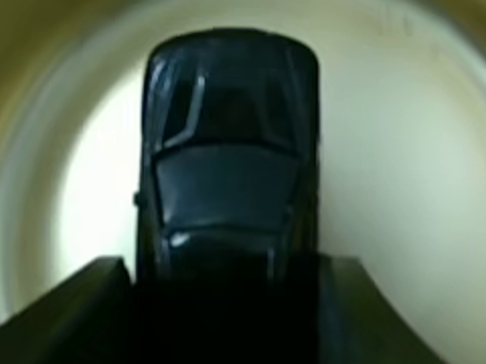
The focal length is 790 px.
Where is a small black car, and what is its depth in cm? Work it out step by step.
Location: (225, 239)
Endpoints: (136, 260), (316, 260)
Apparent size = 316 - 136 = 180 px
Physical size: about 2.5 cm
Distance from the camera = focal length * physical size / apparent size = 790 * 2.5 / 180 = 11.0 cm
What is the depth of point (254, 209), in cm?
10.8
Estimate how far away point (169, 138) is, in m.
0.11
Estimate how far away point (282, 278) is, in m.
0.11
